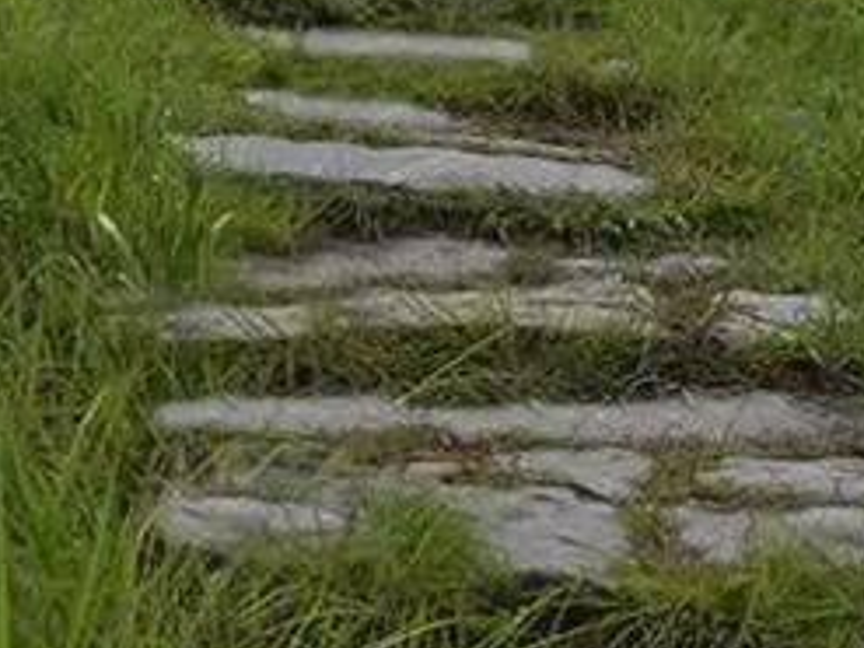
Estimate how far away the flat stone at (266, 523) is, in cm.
266.6
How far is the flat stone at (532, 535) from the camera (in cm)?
273.3
